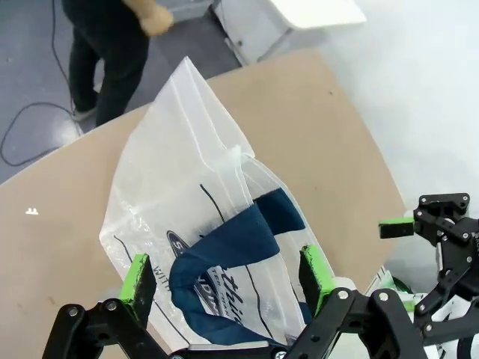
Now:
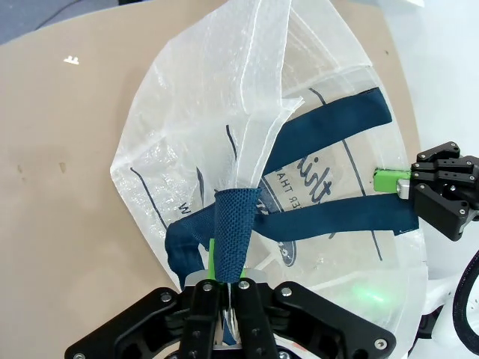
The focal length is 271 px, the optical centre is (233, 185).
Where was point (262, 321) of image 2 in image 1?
on the gripper
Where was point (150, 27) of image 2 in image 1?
[84, 162]
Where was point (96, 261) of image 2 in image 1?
out of view
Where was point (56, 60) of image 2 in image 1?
[16, 214]
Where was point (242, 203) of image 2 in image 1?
moved
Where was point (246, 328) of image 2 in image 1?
on the gripper
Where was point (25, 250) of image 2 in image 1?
out of view
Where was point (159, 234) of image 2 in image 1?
hidden
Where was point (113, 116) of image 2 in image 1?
[75, 254]
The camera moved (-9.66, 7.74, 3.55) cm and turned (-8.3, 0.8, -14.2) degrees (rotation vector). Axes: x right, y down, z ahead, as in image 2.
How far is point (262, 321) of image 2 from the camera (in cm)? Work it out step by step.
Match in image 1: it moves with the camera, so can't triangulate
Depth by eye ≈ 8.3 cm
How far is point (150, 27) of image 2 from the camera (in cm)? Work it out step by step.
Match in image 1: (84, 162)
Lens distortion: too large to triangulate
Depth by eye ≈ 32.5 cm
